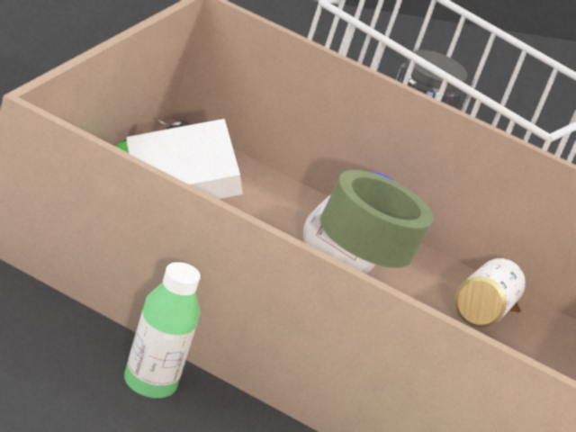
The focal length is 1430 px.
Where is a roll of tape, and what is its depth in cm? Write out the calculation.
Location: (372, 225)
Endpoints: (330, 196), (421, 241)
Apparent size = √((421 - 330)² + (241 - 196)²) = 102 px
True size ≈ 10.0 cm
Distance from the camera = focal length · true size / apparent size = 1430 · 10.0 / 102 = 140.2 cm
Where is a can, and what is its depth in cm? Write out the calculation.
Location: (490, 292)
Endpoints: (472, 275), (507, 310)
Apparent size = √((507 - 472)² + (310 - 275)²) = 49 px
True size ≈ 5.0 cm
Distance from the camera = focal length · true size / apparent size = 1430 · 5.0 / 49 = 145.9 cm
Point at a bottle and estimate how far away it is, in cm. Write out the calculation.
Location: (165, 333)
Endpoints: (140, 322), (192, 338)
Apparent size = √((192 - 140)² + (338 - 322)²) = 54 px
True size ≈ 4.9 cm
Distance from the camera = focal length · true size / apparent size = 1430 · 4.9 / 54 = 129.8 cm
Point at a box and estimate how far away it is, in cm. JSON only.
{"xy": [193, 157], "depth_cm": 145.2}
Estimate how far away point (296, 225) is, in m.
1.606
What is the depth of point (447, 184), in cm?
161.0
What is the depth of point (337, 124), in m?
1.639
